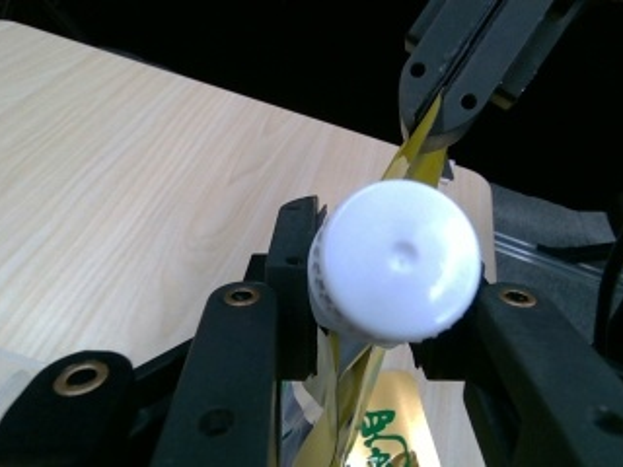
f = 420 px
<question>Judging from the image, how far is the white cap located at (396, 263) from point (328, 176)?</question>
<answer>The distance is about 0.356 m.</answer>
<question>Judging by depth only, is point (37, 205) nearer to the viewer than the white cap located at (396, 263)? Answer yes or no.</question>
<answer>No</answer>
<question>What distance is point (458, 259) from the camera at?</question>
<answer>The depth is 0.071 m.</answer>
